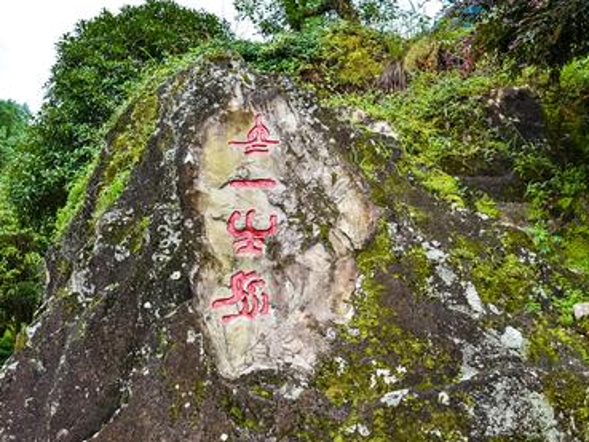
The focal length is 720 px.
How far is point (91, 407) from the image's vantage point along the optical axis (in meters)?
4.25

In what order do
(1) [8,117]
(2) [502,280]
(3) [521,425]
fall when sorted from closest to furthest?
(3) [521,425] < (2) [502,280] < (1) [8,117]

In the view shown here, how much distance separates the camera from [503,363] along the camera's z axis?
433 centimetres

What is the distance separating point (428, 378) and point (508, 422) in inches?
19.5

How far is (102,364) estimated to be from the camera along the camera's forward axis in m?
4.37

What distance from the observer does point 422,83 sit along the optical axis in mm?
8017

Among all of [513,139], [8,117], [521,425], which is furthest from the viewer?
[8,117]

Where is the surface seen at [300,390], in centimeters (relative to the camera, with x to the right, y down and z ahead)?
(4, 99, 422)

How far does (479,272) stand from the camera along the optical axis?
4807 millimetres

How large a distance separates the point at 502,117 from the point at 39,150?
685 centimetres

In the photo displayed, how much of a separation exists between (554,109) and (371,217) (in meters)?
2.99

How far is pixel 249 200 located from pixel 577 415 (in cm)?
233

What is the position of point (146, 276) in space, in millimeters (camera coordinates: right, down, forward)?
(-941, 353, 4530)

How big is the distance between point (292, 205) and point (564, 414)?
205 cm

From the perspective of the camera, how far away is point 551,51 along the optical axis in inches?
221

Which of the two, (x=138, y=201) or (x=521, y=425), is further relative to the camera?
(x=138, y=201)

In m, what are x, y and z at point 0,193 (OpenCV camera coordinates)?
(-6.87, -0.64, 16.61)

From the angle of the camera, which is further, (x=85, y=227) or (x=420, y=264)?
(x=85, y=227)

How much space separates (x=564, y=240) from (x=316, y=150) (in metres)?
2.16

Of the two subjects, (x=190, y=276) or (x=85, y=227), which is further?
(x=85, y=227)

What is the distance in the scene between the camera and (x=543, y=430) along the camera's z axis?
4085mm

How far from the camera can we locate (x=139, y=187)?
494 centimetres

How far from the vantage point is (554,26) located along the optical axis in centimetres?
516
